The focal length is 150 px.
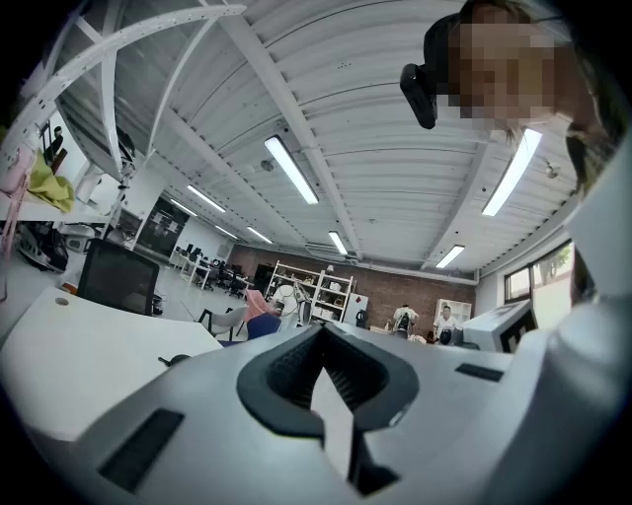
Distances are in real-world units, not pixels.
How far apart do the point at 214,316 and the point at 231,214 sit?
14.521ft

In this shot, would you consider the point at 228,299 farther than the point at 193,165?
Yes

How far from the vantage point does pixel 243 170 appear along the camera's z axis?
2612 mm

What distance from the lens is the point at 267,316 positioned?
1.484 meters

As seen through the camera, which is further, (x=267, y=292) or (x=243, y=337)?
(x=267, y=292)

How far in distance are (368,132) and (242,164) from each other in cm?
228.9

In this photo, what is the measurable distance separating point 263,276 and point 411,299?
4963 mm

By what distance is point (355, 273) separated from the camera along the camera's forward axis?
485.9cm

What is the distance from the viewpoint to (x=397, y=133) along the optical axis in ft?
4.312

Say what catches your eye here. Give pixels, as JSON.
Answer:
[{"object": "case", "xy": [175, 360]}, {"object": "table", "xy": [70, 360]}]

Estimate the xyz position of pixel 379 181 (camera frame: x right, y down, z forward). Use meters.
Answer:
(0.937, -1.068, 2.075)

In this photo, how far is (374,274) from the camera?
464.5 centimetres

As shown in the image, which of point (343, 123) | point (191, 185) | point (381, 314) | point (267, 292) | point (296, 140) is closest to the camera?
point (343, 123)

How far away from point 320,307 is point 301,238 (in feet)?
7.679

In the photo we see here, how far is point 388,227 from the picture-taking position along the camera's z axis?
3048 mm

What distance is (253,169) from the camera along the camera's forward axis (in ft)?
7.155

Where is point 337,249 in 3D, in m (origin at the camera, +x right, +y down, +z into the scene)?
(0.612, -0.083, 4.813)

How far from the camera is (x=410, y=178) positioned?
180.3 cm
